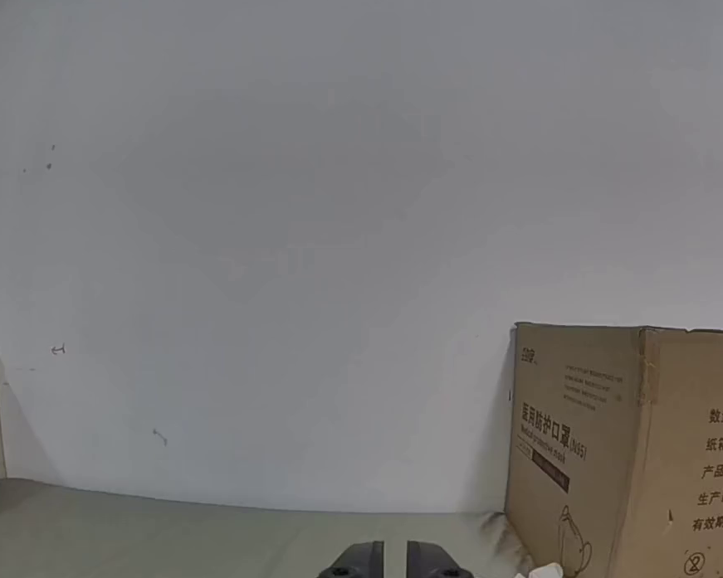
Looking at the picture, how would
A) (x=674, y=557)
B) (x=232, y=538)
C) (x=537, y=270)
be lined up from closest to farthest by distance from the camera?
(x=674, y=557), (x=232, y=538), (x=537, y=270)

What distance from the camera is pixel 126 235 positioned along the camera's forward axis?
1.202 metres

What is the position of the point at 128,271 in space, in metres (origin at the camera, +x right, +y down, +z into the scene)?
(-0.633, -0.062, 1.195)

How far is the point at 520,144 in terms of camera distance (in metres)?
1.196

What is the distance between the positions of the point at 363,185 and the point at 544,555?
3.138 feet

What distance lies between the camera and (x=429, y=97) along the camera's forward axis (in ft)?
3.978

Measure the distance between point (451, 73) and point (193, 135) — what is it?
0.717 m

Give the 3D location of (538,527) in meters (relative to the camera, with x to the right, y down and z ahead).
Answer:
(0.364, 0.485, 0.841)

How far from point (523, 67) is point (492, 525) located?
1235mm

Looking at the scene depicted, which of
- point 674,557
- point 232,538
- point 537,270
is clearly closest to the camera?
point 674,557

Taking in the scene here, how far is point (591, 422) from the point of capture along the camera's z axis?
677mm

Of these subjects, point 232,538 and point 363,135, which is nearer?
point 232,538

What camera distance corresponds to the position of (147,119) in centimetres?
122.9

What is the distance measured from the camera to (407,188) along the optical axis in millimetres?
1193

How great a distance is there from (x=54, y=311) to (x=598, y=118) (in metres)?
1.648

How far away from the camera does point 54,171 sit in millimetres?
1224

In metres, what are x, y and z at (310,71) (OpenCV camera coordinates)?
(-0.146, -0.603, 1.228)

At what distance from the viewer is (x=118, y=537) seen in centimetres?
85.2

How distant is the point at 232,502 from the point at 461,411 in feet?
2.145

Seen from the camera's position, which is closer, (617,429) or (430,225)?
(617,429)

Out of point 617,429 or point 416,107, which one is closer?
point 617,429

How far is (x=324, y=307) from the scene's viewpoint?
1175 millimetres

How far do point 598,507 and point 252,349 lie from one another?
0.872 meters
